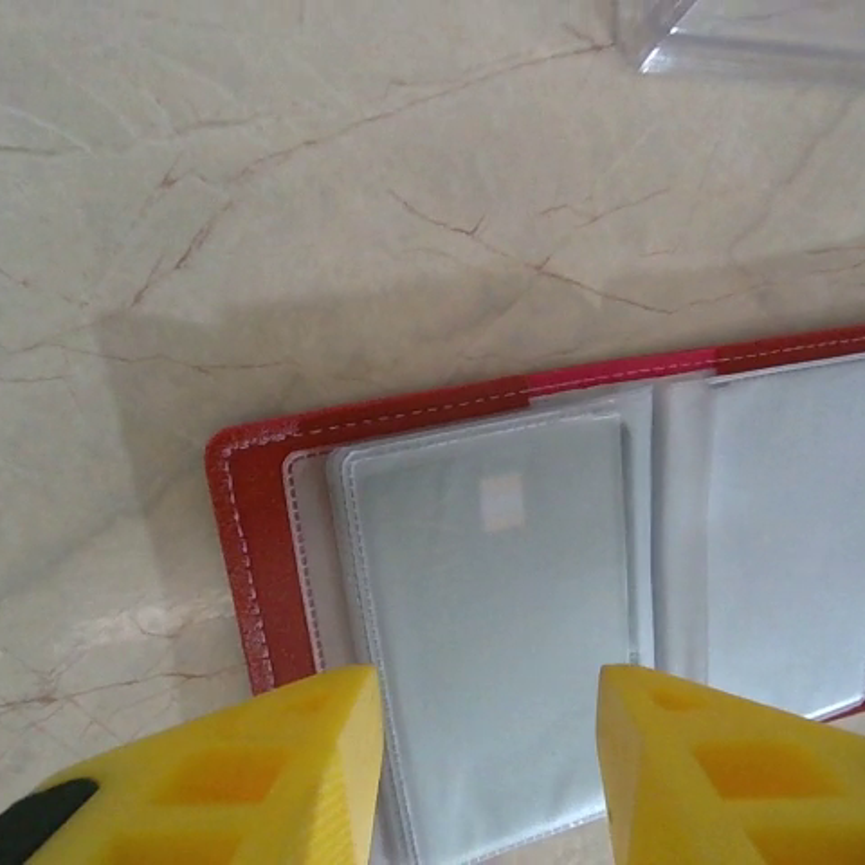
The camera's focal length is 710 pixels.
Query: Which way is the card holder seen at (710, 523), left or right of the gripper jaws?
Result: right
Query: What's the approach-axis offset to the card holder seen at (710, 523) from the fingertips (cm)? No need to be exact.
Result: 6
